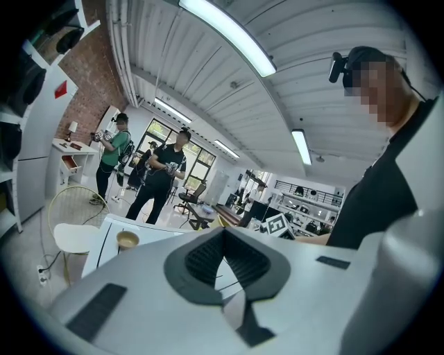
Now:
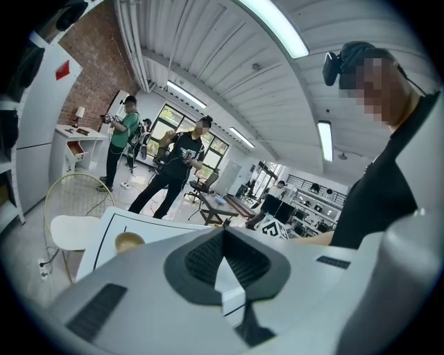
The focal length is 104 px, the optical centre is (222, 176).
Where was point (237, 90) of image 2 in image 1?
[219, 106]
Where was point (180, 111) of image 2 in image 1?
[168, 125]
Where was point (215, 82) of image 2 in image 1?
[199, 99]
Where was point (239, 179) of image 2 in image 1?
[228, 189]
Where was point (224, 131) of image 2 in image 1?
[210, 143]
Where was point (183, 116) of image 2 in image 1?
[170, 130]
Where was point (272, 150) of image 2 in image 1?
[256, 159]
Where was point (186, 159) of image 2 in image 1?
[171, 172]
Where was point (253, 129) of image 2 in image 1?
[236, 140]
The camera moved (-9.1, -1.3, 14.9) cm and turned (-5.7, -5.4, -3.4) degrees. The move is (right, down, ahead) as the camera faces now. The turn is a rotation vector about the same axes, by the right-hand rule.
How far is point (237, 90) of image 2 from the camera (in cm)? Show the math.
Same point in image 1: (219, 106)
Lens distortion: too large to triangulate
Depth ≈ 180.3 cm
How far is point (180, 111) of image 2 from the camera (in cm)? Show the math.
Same point in image 1: (168, 125)
Lens distortion: too large to triangulate
Depth ≈ 350.6 cm
